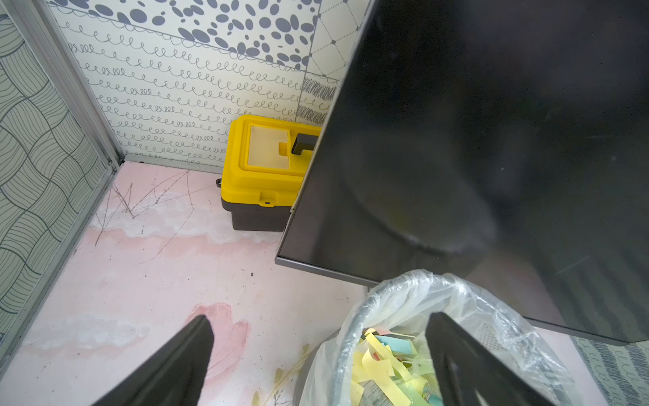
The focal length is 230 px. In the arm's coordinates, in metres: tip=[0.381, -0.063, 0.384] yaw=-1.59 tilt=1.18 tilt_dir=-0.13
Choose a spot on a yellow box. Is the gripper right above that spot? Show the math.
Yellow box: at (253, 183)
Going straight down, the gripper lands at: (264, 381)
Gap right in the picture ≈ -0.063 m
Gap up in the picture ≈ 0.230 m
Picture right, in the arm's axes = (cos(yaw), sin(yaw)) = (cos(-1.59), sin(-1.59)) = (-0.019, -1.000)
Picture up, in the arm's axes = (-sin(yaw), cos(yaw)) = (1.000, -0.019)
Move = gap right * picture right + gap up * picture up = -0.063 * (-0.019, -1.000) + 0.230 * (1.000, -0.019) = (0.231, 0.059) m
New position = tip + move = (0.381, -0.063) + (0.231, 0.059) = (0.612, -0.004) m
Distance to move = sqrt(0.231^2 + 0.059^2) = 0.238 m
Lined up (within 0.02 m)? 0.238 >= 0.02, so no
